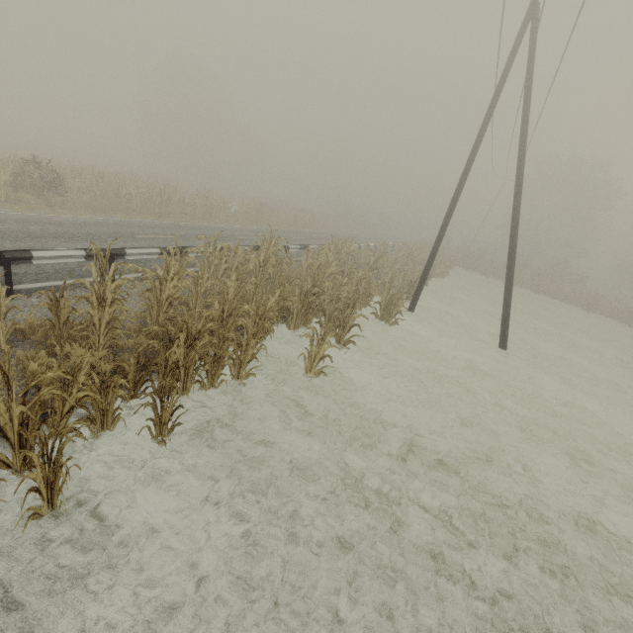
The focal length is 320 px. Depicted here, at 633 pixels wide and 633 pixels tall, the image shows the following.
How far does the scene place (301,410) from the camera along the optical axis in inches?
248

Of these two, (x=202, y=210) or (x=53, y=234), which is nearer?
(x=53, y=234)

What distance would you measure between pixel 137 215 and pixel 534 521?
21.0 meters

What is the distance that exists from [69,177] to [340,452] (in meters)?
20.1

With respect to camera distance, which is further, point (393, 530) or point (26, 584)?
point (393, 530)

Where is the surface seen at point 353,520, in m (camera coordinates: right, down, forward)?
(0.52, 2.85, 4.41)

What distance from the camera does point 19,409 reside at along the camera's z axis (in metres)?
3.12

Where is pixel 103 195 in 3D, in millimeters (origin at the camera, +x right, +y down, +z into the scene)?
(-11554, -6568, 17156)

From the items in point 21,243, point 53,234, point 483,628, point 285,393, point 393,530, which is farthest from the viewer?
point 53,234

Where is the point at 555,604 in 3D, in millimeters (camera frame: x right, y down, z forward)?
(3069, 3704, 4066)

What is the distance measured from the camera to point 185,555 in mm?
3494

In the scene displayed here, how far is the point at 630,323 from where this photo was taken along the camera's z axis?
84.1ft

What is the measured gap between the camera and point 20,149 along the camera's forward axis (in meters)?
34.5

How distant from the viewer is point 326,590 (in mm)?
3541

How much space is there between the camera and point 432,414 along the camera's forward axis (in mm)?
7406

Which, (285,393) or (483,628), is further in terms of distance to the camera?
(285,393)

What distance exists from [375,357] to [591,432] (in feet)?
20.0

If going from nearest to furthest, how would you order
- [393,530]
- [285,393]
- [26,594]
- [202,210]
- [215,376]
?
[26,594] → [393,530] → [215,376] → [285,393] → [202,210]

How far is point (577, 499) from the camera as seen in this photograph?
5.98 m
